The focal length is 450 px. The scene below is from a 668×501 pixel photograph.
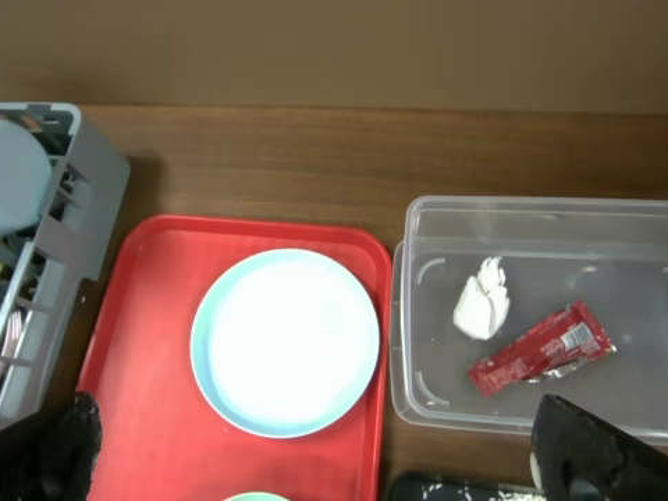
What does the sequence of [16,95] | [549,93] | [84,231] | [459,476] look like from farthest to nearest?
[16,95] → [549,93] → [84,231] → [459,476]

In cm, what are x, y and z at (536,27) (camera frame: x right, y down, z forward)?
(19.7, -21.8, 44.5)

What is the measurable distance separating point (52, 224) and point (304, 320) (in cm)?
26.5

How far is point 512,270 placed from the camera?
0.471m

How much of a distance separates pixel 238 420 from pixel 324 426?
8.2 centimetres

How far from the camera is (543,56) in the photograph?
0.476 m

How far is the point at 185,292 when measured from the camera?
48.4 cm

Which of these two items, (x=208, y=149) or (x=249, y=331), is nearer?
(x=249, y=331)

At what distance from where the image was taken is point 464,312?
0.429m

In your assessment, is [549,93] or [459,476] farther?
[549,93]

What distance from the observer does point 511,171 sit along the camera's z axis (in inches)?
20.55

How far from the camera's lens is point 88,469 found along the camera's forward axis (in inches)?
3.51

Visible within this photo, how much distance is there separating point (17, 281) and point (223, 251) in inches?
7.72

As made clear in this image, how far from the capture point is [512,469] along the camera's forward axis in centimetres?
40.0

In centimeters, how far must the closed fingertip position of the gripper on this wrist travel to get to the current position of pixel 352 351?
35.6

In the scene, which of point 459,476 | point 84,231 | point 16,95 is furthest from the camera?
point 16,95

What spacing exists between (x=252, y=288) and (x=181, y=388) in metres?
0.122

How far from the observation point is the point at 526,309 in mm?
454

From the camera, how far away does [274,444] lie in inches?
16.46

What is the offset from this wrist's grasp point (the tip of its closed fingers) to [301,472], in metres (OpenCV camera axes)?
(-0.026, 0.167, 0.313)

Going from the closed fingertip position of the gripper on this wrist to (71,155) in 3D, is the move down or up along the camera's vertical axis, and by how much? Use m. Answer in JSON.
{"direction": "up", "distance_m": 0.132}

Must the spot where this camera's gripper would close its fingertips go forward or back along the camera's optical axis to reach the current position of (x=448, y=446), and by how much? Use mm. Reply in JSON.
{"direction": "forward", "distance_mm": 316}

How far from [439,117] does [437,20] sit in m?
0.132

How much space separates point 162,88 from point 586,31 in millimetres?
482

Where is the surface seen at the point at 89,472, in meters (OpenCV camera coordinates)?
(-0.050, 0.046, 0.090)

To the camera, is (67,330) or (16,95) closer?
(67,330)

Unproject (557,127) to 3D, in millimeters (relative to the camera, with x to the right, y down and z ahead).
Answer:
(264, -146, 542)
